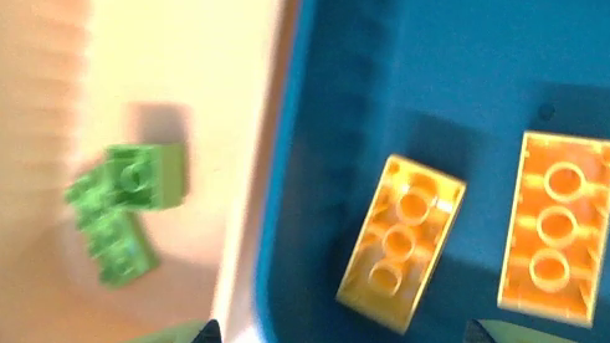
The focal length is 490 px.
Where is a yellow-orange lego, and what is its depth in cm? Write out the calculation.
Pixel: (416, 199)
Opposite edges: (369, 317), (429, 167)
Apparent size = sqrt((429 - 369)**2 + (317 - 167)**2) = 162 px
Real size ~ 6.6 cm
Depth = focal length * real size / apparent size = 490 * 6.6 / 162 = 20.0 cm
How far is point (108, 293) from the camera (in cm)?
27.1
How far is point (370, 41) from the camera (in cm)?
19.9
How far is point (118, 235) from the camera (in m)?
0.256
